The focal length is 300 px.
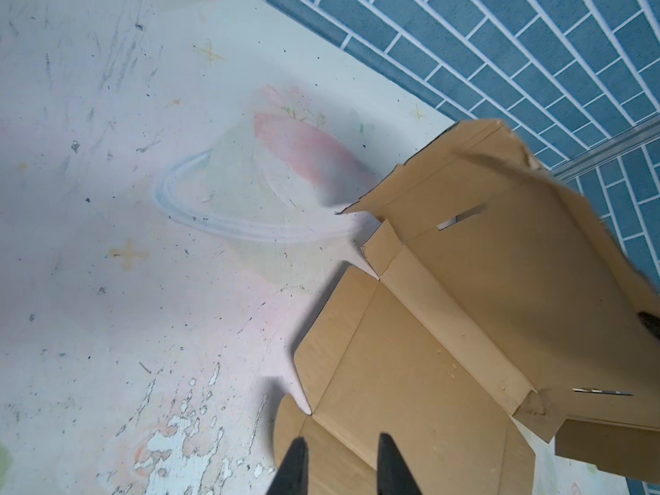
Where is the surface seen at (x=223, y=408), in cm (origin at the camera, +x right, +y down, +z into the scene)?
(-8.3, 11.8, 22.8)

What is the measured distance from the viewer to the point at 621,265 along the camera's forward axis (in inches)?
8.45

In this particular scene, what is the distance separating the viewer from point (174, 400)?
21.5 centimetres

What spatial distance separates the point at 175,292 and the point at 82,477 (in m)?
0.119

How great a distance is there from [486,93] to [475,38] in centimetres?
11.9

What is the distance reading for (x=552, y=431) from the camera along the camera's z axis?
0.360m

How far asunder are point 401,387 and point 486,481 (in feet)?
0.525

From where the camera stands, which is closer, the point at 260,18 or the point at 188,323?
the point at 188,323

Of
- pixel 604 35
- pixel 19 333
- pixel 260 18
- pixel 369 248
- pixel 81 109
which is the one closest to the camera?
pixel 19 333

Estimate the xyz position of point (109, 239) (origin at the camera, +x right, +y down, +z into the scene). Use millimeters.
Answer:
(-163, -5, 230)

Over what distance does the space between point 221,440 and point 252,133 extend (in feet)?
0.886

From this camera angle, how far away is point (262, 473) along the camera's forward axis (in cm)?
22.5

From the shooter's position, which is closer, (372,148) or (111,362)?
(111,362)

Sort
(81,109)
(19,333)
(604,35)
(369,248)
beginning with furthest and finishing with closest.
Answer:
(604,35) → (369,248) → (81,109) → (19,333)

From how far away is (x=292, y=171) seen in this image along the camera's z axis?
0.341 metres

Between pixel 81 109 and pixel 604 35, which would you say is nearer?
pixel 81 109

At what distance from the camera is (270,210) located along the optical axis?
0.309 metres

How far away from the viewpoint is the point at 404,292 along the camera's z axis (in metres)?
0.356

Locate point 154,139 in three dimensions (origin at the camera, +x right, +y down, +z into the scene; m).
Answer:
(-0.152, -0.086, 0.274)

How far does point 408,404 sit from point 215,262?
0.236 metres

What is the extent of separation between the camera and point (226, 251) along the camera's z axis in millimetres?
272

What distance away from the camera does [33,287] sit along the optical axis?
20.0cm

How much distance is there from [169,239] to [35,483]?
0.527 ft
